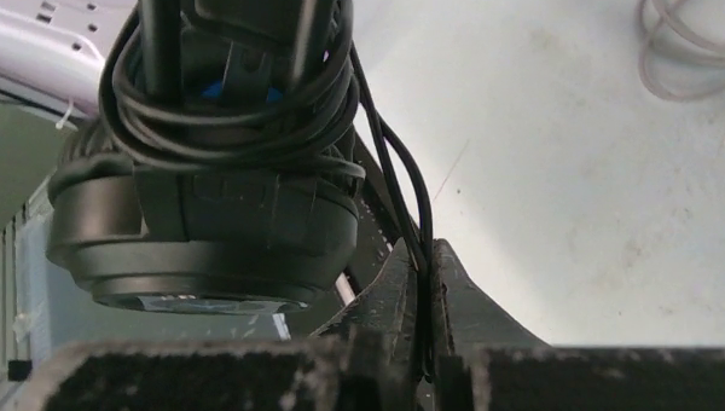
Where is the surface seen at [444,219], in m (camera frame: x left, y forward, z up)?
(-0.062, 0.390, -0.010)

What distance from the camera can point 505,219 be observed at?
35.7cm

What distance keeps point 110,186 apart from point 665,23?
13.36 inches

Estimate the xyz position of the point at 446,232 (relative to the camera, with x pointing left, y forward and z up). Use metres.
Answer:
(-0.063, 0.385, -0.020)

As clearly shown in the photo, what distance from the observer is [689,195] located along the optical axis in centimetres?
28.4

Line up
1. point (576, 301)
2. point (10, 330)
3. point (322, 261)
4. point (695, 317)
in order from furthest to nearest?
point (10, 330)
point (576, 301)
point (695, 317)
point (322, 261)

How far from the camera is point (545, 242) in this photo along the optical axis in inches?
13.14

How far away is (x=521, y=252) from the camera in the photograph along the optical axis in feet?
1.126

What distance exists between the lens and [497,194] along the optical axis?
14.44 inches

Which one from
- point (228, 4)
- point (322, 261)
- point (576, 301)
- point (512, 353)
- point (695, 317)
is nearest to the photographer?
point (512, 353)

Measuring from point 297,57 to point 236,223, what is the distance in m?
0.044

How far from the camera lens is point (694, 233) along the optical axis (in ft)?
0.911

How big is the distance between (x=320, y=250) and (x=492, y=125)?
27.1 cm

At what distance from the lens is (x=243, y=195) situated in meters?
0.134

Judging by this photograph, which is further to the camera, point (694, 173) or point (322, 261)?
point (694, 173)

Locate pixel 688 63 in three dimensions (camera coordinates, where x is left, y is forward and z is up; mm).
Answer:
(-207, 304, 90)

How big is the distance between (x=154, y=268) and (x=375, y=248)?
0.942ft

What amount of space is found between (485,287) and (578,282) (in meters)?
0.065

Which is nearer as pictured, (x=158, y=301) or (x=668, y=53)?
(x=158, y=301)

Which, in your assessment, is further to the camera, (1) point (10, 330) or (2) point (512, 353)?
(1) point (10, 330)

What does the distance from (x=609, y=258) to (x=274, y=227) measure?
24.2 centimetres

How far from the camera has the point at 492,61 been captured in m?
0.402

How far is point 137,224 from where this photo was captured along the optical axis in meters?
0.142
